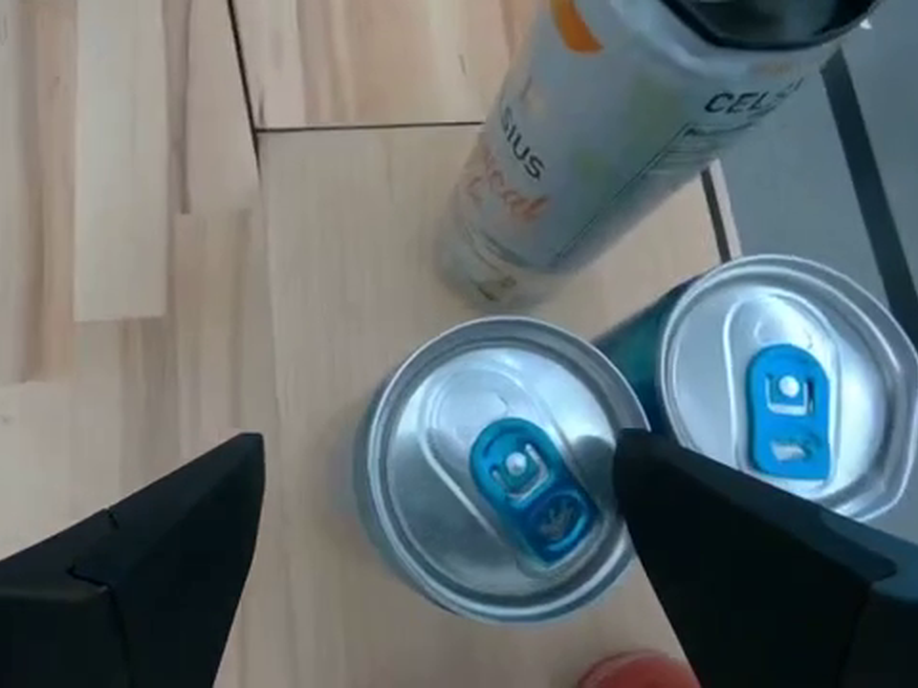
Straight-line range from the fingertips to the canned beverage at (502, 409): 0.6 in.
